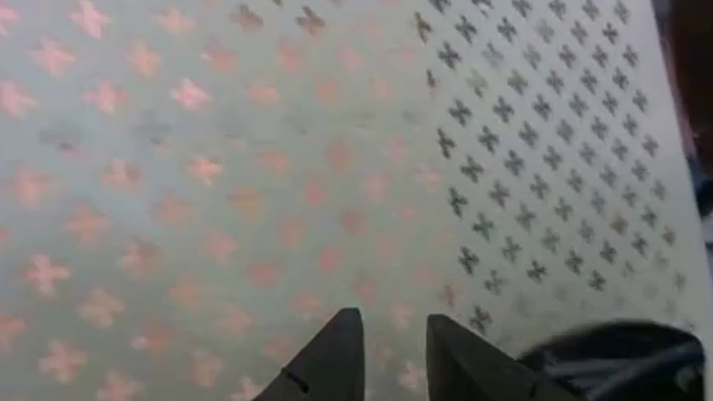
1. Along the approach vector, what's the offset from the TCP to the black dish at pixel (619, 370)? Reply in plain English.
Along the tool axis, the black dish at pixel (619, 370) sits beyond the tool tip by 1.1 cm.
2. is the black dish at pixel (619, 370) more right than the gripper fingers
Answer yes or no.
yes
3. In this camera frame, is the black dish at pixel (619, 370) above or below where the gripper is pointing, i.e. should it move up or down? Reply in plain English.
In my own camera frame, to point at the black dish at pixel (619, 370) I have to go down.
